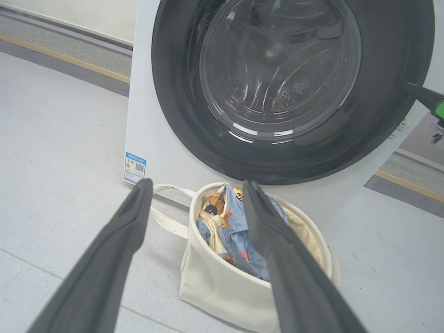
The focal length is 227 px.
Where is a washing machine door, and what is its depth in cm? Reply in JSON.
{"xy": [390, 70], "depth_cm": 35.0}
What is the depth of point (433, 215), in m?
1.058
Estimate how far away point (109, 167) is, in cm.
81.4
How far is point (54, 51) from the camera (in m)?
1.426
